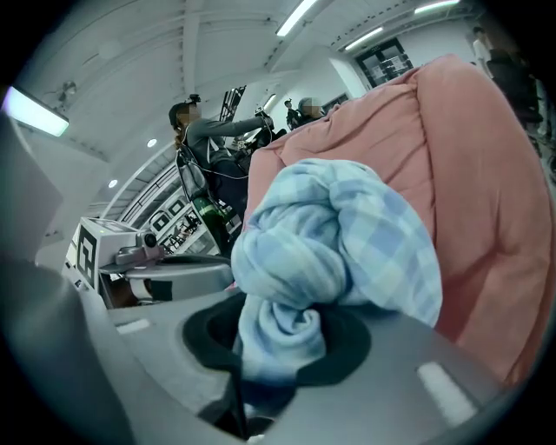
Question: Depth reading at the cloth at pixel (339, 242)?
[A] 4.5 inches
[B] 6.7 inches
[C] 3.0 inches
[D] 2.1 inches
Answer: [C]

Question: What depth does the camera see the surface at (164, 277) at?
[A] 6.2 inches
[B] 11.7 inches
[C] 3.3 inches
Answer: [C]

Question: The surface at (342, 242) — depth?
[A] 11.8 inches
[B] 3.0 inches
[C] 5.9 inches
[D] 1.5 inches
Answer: [B]

